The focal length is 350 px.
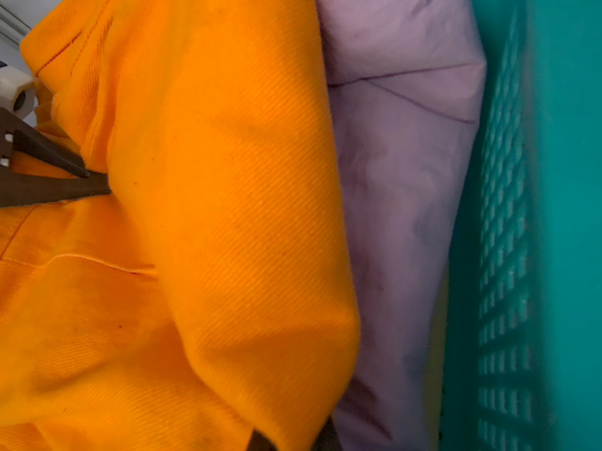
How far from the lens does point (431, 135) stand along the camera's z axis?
4.79 inches

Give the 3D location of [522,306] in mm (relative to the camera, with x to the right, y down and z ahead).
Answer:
(55, 19, 90)

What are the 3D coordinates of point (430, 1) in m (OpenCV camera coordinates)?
(0.041, -0.066, 0.116)

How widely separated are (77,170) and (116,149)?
66 millimetres

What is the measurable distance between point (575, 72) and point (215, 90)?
0.298ft

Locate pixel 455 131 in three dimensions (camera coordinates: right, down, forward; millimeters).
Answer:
(52, -30, 124)

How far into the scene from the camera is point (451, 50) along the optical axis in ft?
0.385

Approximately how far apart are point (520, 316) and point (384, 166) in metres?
0.057

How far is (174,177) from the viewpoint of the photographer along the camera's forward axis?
0.108 meters

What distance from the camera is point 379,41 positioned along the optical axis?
122 millimetres

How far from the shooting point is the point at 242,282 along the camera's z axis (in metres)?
0.085

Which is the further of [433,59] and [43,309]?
[43,309]

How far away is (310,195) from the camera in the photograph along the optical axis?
3.52 inches

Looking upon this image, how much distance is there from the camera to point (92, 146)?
0.705ft

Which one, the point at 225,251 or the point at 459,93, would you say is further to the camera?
the point at 459,93

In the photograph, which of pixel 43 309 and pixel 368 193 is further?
pixel 43 309

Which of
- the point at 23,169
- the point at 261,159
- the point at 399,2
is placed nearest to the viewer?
the point at 261,159

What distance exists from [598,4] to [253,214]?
96 mm

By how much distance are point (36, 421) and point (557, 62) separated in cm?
20.3

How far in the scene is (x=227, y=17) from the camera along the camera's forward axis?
0.108 m

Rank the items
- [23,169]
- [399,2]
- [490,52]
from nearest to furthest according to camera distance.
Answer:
1. [399,2]
2. [490,52]
3. [23,169]

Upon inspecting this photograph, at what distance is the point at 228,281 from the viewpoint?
3.40 inches

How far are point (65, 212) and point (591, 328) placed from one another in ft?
0.756
